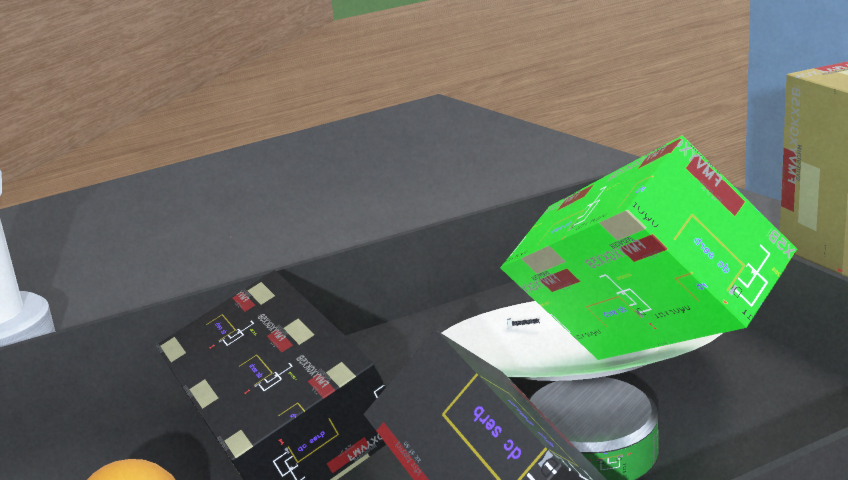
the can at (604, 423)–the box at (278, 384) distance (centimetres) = 20
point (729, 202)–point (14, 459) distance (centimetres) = 51
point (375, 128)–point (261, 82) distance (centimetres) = 307
